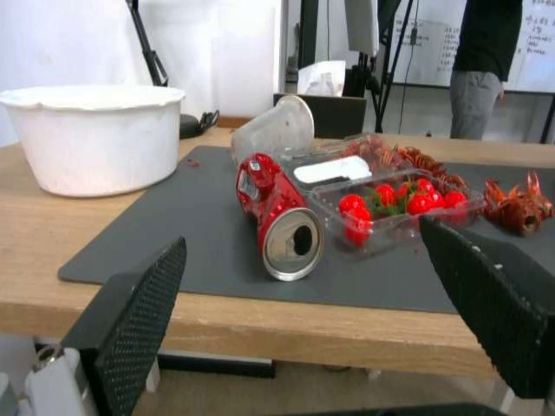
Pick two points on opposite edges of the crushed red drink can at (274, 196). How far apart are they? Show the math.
Actual size ≈ 13.2 cm
Edges: (257, 153), (305, 275)
Apparent size = √((305 − 257)² + (275 − 153)²) = 131 px
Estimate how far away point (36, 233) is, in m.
0.29
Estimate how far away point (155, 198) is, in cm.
37.1
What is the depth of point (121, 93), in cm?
50.7
